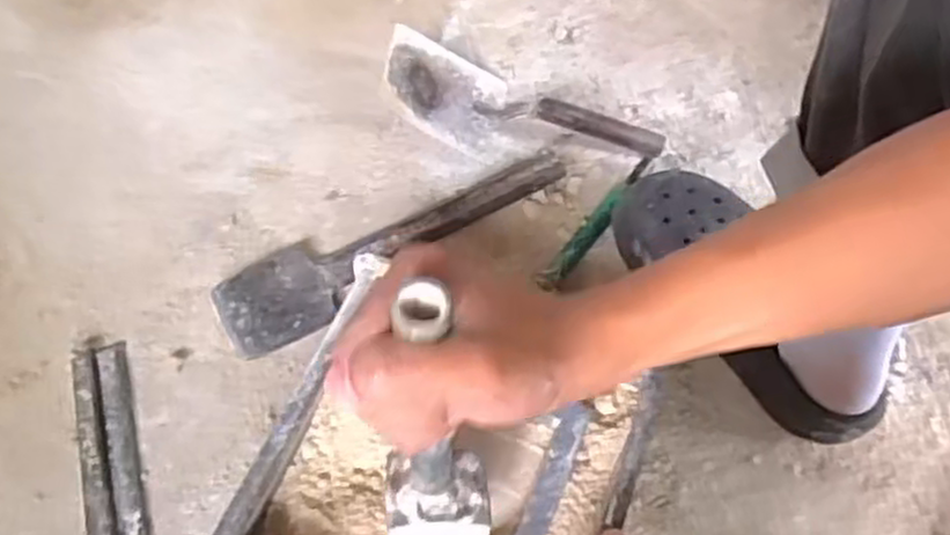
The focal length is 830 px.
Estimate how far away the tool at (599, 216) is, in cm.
77.8
